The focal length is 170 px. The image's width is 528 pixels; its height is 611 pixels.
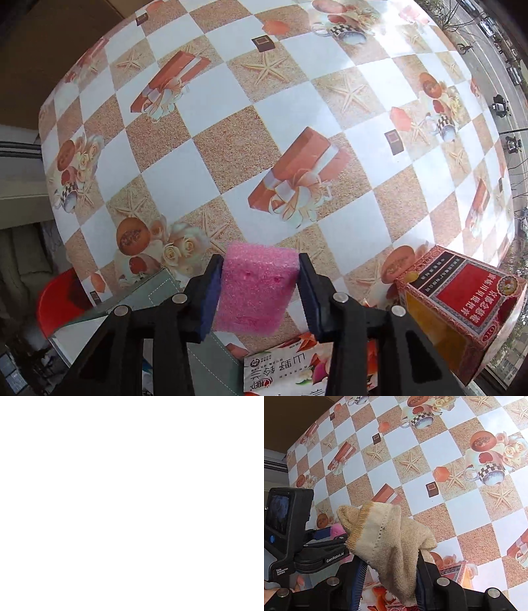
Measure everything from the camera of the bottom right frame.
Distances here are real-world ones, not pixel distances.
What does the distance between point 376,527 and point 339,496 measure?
1.107 ft

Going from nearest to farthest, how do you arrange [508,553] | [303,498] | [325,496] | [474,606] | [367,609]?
[474,606]
[303,498]
[508,553]
[367,609]
[325,496]

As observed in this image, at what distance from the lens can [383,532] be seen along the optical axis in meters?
0.094

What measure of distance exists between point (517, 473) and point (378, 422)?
32.2 centimetres

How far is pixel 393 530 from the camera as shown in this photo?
3.75 inches

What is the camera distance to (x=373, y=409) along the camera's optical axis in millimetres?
385

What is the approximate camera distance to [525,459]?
9.05 inches

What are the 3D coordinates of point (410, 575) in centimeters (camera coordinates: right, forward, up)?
(0.8, 8.9, -4.0)

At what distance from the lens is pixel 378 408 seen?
378mm

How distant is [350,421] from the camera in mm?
416

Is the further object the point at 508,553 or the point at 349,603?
the point at 508,553

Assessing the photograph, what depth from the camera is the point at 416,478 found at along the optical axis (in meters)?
0.321

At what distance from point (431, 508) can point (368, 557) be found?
0.750 feet

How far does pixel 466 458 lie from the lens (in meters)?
0.281

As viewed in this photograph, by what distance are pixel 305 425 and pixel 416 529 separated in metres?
0.902

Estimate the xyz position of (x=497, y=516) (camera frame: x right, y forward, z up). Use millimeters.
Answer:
(173, 250, -22)

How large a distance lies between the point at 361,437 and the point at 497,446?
31.1cm

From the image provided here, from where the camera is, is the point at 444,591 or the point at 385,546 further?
the point at 385,546

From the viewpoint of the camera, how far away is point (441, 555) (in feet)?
0.942

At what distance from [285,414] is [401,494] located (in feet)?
2.346

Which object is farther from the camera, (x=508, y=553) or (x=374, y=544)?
(x=508, y=553)

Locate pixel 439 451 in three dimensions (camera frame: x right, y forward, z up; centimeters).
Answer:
(8.3, 30.6, 9.9)

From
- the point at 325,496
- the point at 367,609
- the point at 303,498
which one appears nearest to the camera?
the point at 303,498
